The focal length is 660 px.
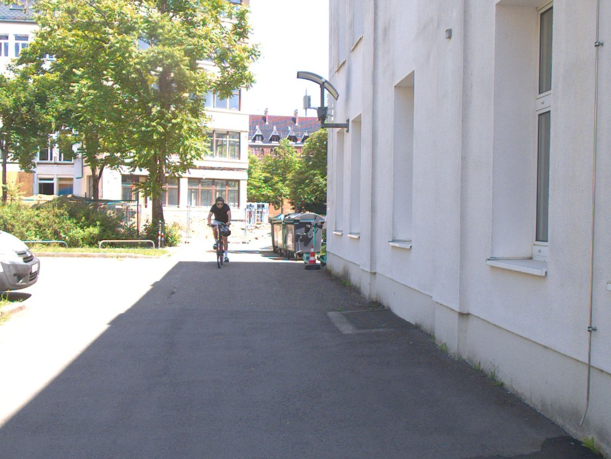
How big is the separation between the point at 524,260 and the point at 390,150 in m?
4.52

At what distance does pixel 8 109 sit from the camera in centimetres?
2460

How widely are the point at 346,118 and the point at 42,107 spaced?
1816 cm

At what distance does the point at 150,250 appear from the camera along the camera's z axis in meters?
22.9

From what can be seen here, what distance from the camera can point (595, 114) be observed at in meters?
4.46

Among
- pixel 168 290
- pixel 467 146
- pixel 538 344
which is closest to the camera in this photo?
pixel 538 344

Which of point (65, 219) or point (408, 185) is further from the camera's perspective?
point (65, 219)

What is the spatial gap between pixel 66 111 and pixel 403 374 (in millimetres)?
24479

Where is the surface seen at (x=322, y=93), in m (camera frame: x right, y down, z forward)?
(0.36, -2.72, 13.88)

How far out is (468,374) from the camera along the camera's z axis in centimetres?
630

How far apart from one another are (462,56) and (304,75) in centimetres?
763

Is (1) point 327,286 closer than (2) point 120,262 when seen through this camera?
Yes

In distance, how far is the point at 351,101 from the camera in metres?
13.8

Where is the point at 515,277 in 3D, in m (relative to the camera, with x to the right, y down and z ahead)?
(1.79, 0.39, 5.69)

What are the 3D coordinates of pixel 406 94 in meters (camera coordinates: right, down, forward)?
(1.53, -1.95, 10.06)

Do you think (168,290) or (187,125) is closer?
(168,290)

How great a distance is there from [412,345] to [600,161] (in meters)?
3.61

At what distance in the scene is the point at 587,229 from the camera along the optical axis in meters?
4.56

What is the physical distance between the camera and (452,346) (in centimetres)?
709

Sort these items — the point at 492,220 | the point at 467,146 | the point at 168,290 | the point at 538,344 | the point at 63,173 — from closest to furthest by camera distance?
the point at 538,344 < the point at 492,220 < the point at 467,146 < the point at 168,290 < the point at 63,173

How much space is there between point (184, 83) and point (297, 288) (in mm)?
15628

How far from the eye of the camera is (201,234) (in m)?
45.0

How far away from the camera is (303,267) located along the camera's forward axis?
1796cm
